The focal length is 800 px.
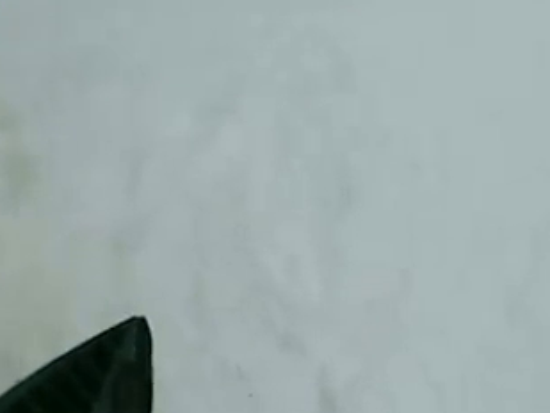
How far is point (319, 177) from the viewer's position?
24.2cm

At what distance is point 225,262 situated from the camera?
8.74 inches

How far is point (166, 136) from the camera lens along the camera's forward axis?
0.232 m

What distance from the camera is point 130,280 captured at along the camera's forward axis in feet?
0.694

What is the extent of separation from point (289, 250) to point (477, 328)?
0.060 m

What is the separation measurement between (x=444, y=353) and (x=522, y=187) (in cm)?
6.5

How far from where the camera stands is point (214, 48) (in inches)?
9.80

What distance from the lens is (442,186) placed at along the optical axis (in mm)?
255

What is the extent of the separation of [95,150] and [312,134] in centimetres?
6.7

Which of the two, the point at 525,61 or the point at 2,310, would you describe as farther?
the point at 525,61

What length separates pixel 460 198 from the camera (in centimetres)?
25.5

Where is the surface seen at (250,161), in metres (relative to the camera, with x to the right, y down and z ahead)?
(-0.007, -0.013, 0.237)

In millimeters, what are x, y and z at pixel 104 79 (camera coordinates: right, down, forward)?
(-50, -37, 233)

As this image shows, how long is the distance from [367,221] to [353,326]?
0.033 meters

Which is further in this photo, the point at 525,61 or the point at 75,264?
the point at 525,61

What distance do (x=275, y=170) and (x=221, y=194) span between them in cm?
1.9

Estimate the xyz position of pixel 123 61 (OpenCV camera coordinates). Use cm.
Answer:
(-4.5, -4.3, 23.7)

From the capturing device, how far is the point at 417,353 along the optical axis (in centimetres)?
23.0

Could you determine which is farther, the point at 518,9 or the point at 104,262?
the point at 518,9

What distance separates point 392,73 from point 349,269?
0.235ft

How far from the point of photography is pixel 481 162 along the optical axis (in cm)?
26.3
